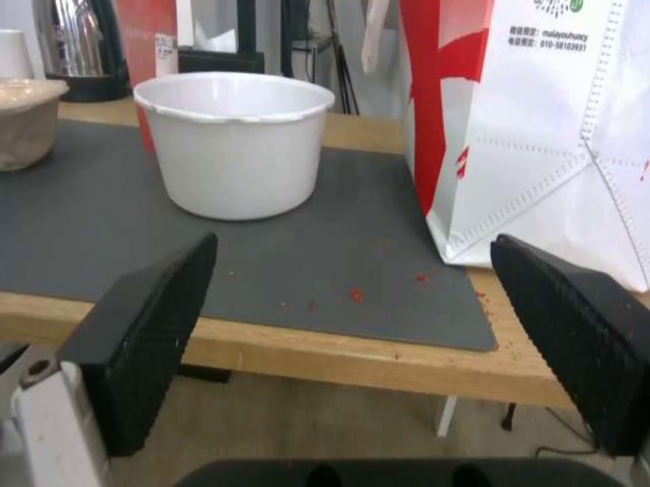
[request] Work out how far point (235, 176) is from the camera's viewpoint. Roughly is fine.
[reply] 34 cm
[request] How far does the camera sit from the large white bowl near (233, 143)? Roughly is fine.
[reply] 32 cm
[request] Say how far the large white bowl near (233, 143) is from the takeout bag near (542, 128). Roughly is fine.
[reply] 27 cm
